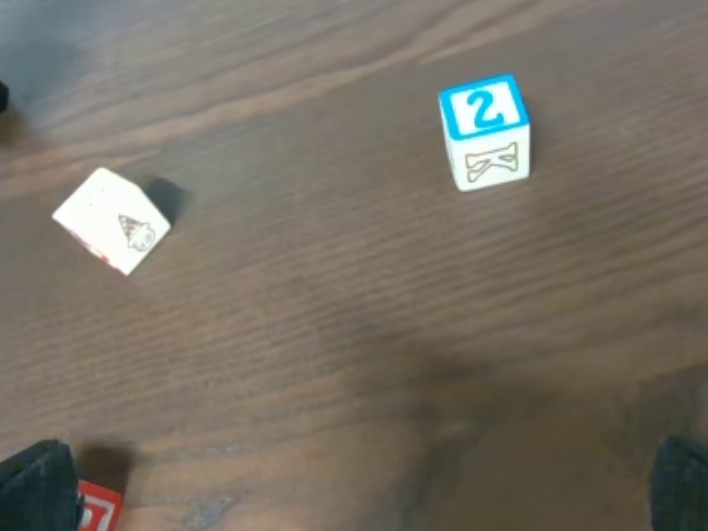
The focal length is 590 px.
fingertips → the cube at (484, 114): 16.5 cm
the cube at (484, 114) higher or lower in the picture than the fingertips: higher
